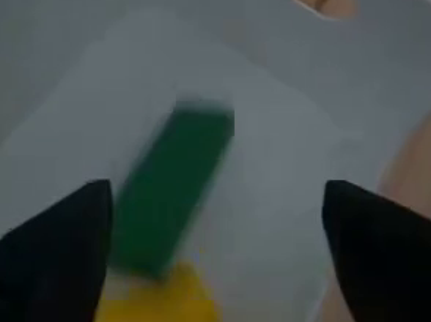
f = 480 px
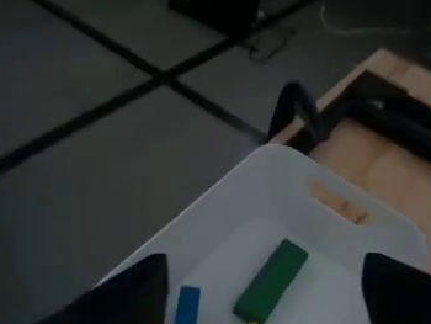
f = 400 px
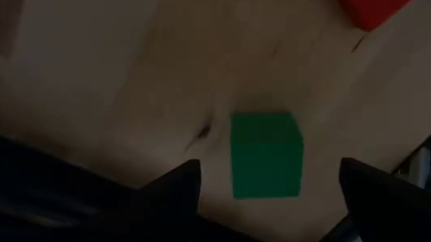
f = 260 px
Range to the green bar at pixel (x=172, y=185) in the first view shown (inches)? 7.2 inches
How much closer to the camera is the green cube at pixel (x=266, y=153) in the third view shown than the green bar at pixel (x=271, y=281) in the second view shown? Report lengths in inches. 7.9 inches
